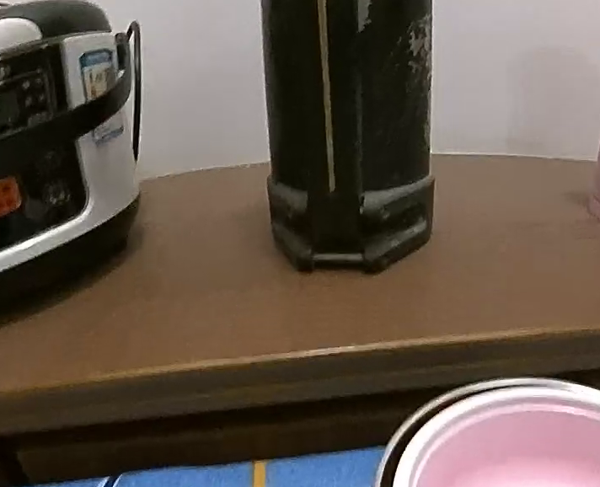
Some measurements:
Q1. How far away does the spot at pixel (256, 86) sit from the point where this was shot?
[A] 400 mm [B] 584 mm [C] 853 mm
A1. [B]

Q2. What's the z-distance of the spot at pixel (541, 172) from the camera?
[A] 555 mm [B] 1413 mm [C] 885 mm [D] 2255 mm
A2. [A]

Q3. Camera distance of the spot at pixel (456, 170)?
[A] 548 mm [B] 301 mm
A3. [A]

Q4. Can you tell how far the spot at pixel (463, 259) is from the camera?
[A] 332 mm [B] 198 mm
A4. [A]

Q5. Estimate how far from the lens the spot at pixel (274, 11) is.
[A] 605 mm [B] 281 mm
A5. [B]

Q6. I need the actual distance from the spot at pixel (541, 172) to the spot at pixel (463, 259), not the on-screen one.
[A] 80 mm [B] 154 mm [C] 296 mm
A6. [C]

